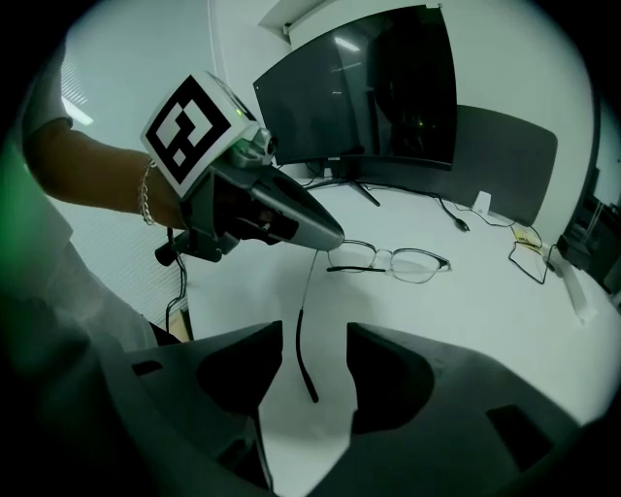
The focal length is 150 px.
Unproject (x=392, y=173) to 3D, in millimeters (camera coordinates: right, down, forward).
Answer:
(253, -244, 404)

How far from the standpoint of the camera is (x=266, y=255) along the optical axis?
0.876ft

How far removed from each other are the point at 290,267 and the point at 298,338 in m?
0.113

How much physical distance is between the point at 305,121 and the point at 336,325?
54.7 centimetres

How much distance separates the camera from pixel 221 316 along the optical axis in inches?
6.94

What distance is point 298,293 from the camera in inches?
7.48

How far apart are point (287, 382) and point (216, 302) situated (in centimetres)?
16.1

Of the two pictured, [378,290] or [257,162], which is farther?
[378,290]

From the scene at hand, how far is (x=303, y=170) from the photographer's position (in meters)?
0.665

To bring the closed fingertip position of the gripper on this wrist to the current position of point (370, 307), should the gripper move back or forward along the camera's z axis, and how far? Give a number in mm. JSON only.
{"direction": "forward", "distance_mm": 49}

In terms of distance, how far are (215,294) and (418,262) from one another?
320 mm

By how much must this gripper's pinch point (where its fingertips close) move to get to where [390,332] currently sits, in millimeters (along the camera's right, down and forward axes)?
(49, -9, -39)

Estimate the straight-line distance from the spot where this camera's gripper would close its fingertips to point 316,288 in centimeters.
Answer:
8.5

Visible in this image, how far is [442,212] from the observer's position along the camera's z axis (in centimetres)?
28.5

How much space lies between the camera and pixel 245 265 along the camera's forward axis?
256 mm

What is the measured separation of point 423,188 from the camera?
1.184 ft

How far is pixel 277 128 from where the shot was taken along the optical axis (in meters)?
0.468

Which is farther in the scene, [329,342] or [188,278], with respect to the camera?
[188,278]

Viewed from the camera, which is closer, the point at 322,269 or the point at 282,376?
the point at 282,376

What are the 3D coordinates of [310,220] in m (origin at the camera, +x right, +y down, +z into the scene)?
(-0.002, -0.025, 0.124)

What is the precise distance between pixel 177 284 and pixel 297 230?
32.7 centimetres

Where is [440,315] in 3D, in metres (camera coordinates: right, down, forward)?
(0.140, 0.073, 0.124)

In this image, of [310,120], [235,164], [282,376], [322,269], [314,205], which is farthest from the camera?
[310,120]

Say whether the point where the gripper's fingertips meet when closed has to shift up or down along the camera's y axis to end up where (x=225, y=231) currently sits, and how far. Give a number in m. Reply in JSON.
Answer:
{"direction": "up", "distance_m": 0.070}

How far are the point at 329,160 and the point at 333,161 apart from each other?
0.016 metres

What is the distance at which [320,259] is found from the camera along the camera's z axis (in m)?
0.235

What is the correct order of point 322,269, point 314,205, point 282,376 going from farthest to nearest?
point 322,269 → point 314,205 → point 282,376
